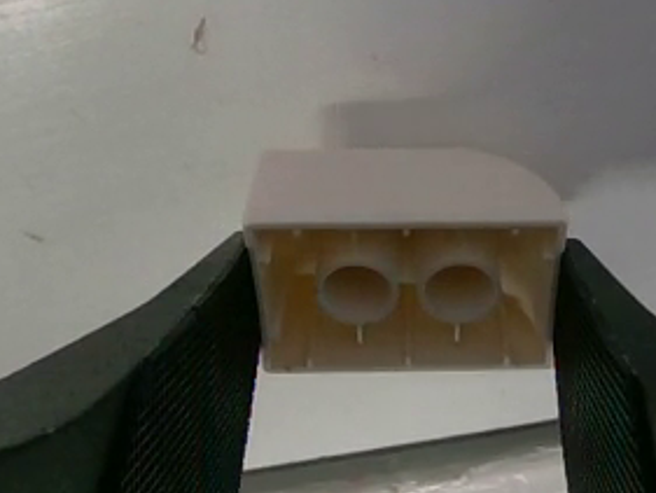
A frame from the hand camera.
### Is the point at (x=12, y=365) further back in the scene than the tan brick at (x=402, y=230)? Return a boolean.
True

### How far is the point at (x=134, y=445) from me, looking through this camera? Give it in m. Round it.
I'd say 0.09 m.

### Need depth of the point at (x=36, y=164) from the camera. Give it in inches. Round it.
Somewhere near 7 in.

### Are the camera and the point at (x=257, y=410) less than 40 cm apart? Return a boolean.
True

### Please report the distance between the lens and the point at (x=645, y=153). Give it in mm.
About 161 mm from the camera.

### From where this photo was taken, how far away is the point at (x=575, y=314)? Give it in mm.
Looks like 116 mm.

